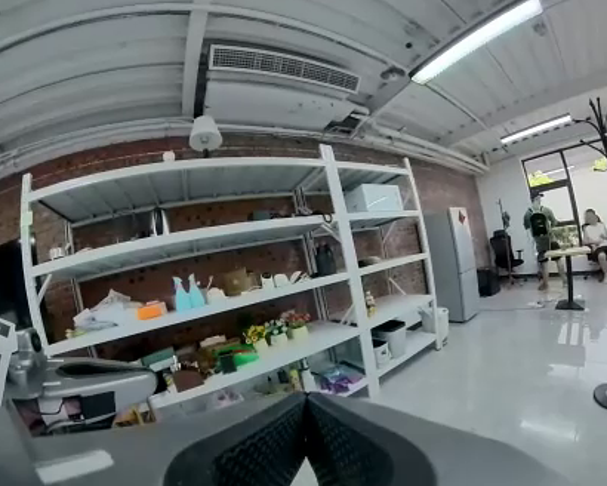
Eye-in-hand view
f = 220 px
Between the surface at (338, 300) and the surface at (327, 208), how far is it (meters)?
Approximately 0.927 m.

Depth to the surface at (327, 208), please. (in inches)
I'd say 89.4 in.

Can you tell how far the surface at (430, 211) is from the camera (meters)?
Somewhere near 3.267 m.

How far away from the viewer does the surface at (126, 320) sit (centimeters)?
Around 109.1 cm.

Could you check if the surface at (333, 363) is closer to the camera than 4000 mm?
Yes

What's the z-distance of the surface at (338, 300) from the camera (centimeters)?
I'd estimate 216.1 cm.

